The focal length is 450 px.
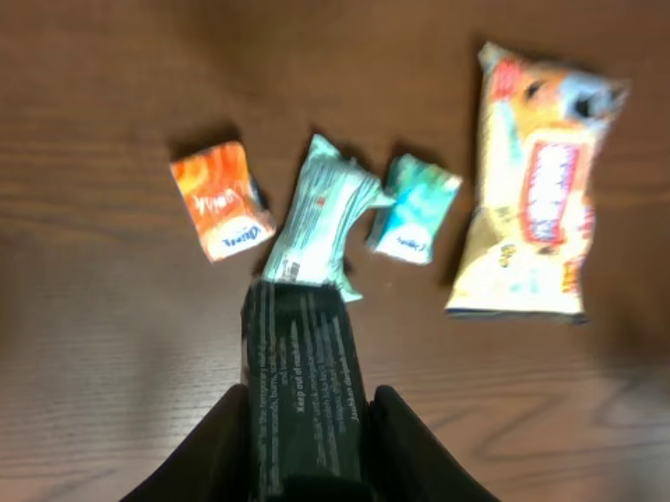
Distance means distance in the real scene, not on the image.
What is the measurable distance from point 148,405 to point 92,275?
110 mm

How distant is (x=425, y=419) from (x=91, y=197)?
1.090 feet

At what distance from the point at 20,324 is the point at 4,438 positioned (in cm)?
8.9

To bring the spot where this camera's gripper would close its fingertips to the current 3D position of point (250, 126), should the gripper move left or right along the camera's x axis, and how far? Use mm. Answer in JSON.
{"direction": "left", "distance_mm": 55}

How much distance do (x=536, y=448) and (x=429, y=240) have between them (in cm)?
26.0

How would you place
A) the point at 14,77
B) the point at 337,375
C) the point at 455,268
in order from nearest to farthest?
the point at 337,375 < the point at 14,77 < the point at 455,268

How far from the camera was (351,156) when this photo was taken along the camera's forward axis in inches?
13.98

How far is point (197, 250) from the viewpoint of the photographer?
33.4cm

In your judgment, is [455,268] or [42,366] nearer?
[42,366]

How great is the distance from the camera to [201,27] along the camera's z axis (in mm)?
310

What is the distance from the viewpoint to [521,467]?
0.451 metres

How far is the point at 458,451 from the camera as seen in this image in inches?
16.87

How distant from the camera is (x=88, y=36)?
0.291m

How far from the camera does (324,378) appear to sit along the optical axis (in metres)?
0.085

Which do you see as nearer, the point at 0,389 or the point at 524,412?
the point at 0,389

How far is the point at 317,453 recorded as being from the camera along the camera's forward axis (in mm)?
73

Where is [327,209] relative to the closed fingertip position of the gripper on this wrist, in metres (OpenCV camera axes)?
(0.001, -0.063, 0.224)

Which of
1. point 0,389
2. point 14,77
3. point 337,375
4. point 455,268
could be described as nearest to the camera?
point 337,375

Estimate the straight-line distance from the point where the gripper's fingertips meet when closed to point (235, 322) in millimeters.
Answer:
267

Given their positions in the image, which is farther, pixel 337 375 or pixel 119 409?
pixel 119 409

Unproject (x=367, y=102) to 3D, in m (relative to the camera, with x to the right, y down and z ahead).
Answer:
(0.025, -0.115, 0.352)

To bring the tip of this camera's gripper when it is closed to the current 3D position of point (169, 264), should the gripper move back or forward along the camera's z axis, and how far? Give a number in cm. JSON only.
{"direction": "forward", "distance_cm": 23.5}

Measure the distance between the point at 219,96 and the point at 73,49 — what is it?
0.327 feet

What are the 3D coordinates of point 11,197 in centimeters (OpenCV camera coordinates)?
(-22.1, -3.7, 29.3)

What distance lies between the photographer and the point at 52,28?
28.5 cm

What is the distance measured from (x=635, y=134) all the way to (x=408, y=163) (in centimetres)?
23.9

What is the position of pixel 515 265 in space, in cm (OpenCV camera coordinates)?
(13.7, 1.1, 35.4)
